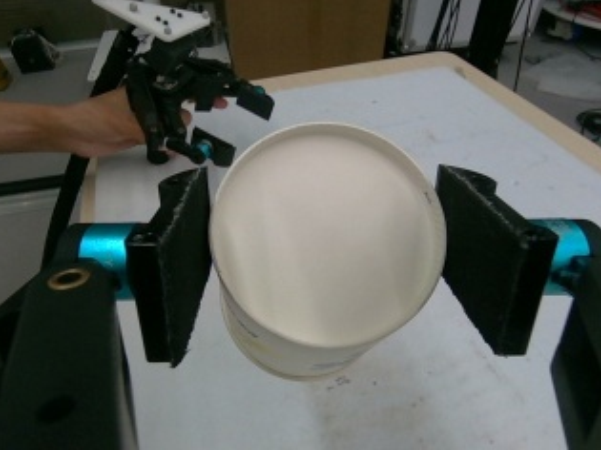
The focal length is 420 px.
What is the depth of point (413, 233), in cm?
9.7
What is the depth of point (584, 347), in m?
0.070
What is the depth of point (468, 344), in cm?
29.0
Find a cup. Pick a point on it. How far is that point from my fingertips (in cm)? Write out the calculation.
Where the fingertips would meet: at (322, 244), depth: about 11.2 cm
Cup: at (325, 250), depth: about 9.6 cm
Ahead = object depth - fingertip depth = 9.6 - 11.2 = -1.6 cm
Right of the fingertips: about -0.1 cm
Down from the fingertips: about 0.0 cm
Total distance = sqrt(ahead^2 + right^2 + down^2) = sqrt((-1.6)^2 + (-0.1)^2 + 0.0^2) = 1.6 cm
